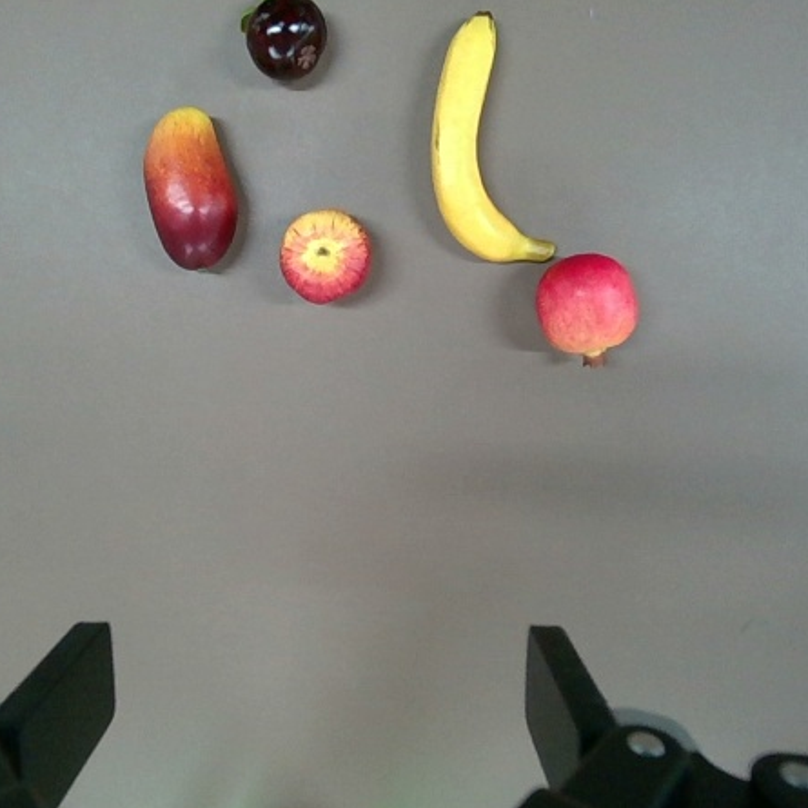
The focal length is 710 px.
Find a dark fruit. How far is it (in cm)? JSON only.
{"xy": [282, 29], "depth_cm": 50.9}
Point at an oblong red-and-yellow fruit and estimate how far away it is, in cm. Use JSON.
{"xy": [189, 187], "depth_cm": 52.6}
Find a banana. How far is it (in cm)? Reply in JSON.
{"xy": [472, 216], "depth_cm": 54.0}
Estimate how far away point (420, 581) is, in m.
0.637
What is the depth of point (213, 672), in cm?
66.3
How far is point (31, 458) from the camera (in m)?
0.629
